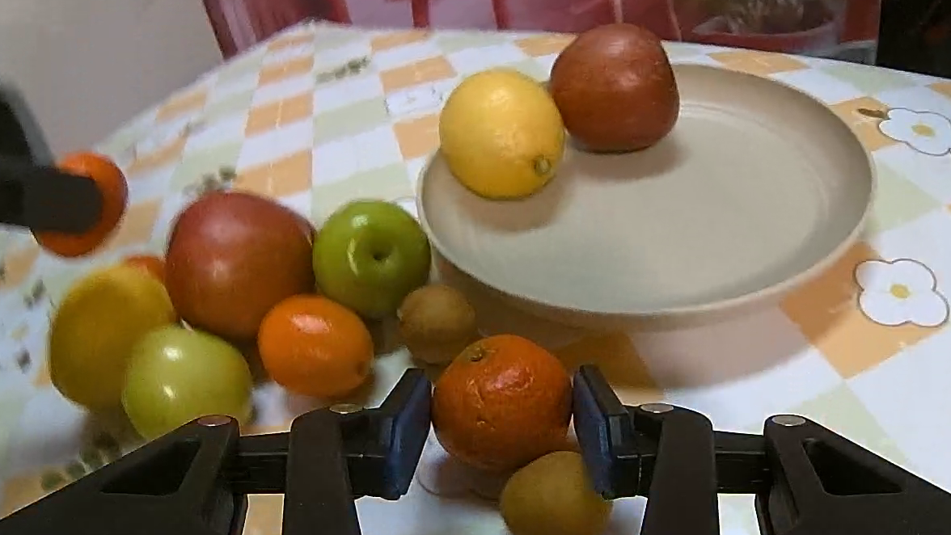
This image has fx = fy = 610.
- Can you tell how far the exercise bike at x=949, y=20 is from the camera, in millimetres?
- about 901 millimetres
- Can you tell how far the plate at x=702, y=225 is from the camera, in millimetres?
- about 239 millimetres
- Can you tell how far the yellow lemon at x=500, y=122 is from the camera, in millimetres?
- about 249 millimetres
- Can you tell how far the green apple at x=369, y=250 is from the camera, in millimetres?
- about 211 millimetres
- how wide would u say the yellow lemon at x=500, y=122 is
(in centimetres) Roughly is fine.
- about 6 centimetres
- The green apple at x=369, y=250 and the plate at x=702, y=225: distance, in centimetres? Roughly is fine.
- about 13 centimetres
